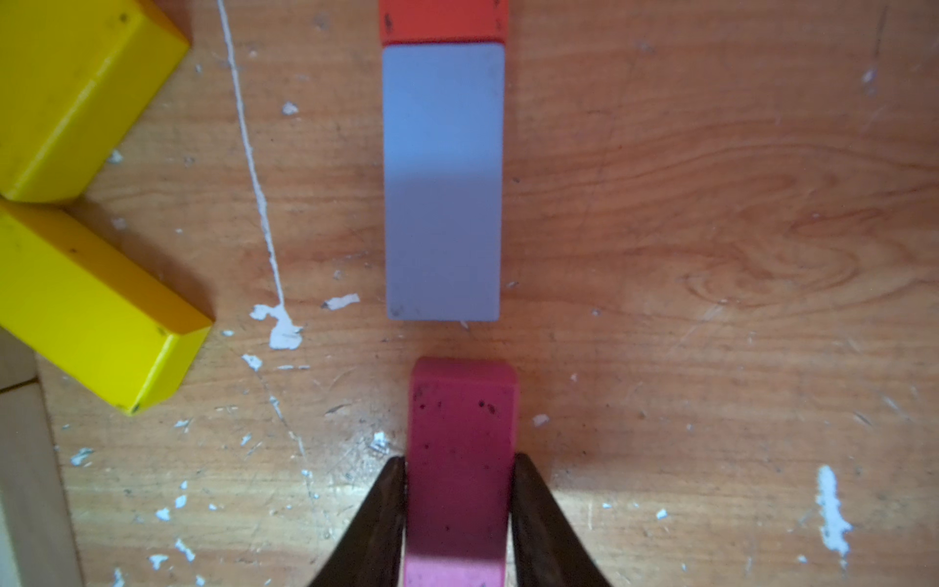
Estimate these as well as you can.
Does the grey-purple block at pixel column 441, row 82 have a width below 1.6 cm?
Answer: No
Which vertical direction in the image is the red block at pixel column 464, row 394 from the grey-purple block at pixel column 441, row 82? Answer up or down.
Answer: down
